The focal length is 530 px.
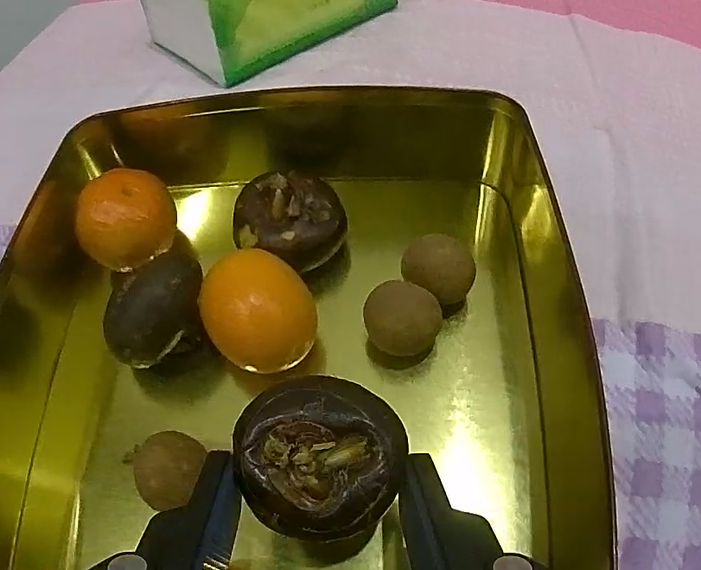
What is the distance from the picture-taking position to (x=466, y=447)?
0.522ft

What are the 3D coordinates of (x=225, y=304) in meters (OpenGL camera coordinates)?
(-0.038, -0.006, -0.159)

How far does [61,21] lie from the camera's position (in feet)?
1.216

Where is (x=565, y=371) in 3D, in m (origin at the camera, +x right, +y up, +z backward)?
(0.061, -0.024, -0.141)

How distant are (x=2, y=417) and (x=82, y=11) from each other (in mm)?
384

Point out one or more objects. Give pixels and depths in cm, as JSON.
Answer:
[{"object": "small brown longan", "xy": [168, 467], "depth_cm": 13.9}, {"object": "gold tin tray", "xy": [565, 295], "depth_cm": 14.0}]

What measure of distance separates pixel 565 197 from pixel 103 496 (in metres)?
0.217

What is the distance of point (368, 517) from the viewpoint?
10.6 cm

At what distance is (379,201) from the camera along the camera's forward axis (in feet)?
0.710

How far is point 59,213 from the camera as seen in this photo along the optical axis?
7.10 inches

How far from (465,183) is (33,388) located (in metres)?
0.188

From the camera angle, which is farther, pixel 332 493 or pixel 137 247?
pixel 137 247

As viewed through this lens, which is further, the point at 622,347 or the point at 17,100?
the point at 17,100

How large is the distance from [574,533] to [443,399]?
2.47 inches

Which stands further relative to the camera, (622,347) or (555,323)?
(622,347)

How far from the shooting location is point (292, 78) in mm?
275

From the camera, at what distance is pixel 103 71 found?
0.999 feet

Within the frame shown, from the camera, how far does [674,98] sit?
26.3 cm
